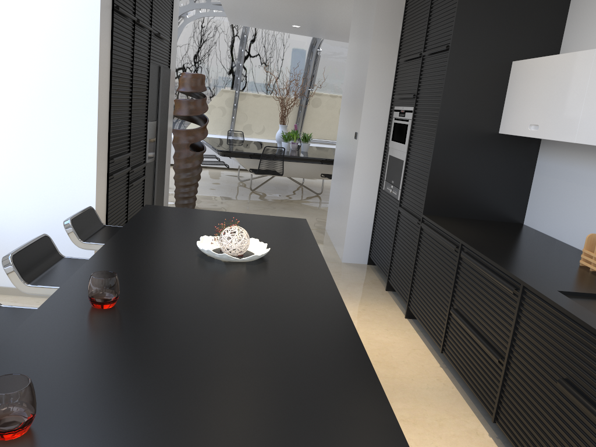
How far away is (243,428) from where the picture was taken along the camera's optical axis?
3.68ft

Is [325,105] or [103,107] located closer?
[103,107]

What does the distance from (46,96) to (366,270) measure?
3292 mm

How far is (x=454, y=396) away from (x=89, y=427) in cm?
245

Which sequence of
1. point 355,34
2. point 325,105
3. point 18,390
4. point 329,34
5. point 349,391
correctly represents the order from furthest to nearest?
point 325,105, point 329,34, point 355,34, point 349,391, point 18,390

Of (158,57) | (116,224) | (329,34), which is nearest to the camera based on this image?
(116,224)

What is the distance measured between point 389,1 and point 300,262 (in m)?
3.52

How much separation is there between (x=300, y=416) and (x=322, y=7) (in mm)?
6776

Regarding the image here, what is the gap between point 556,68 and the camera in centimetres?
317

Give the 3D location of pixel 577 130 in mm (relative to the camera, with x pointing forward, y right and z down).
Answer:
(2920, 1579, -525)

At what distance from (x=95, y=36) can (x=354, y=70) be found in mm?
3133

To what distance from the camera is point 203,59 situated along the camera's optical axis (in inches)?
430

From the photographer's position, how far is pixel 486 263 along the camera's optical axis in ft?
9.39

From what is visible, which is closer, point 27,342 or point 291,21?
point 27,342

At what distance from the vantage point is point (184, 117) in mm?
7141

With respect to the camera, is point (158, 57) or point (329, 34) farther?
point (329, 34)

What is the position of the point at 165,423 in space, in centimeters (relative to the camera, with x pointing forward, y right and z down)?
(111, -29, 43)

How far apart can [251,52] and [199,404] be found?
1076cm

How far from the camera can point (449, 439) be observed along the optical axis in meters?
2.61

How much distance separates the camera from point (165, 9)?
5338mm

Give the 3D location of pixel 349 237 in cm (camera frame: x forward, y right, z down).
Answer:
(541, 54, 15)

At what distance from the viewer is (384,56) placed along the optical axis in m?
5.02

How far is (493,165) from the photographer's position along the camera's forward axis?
12.8 feet
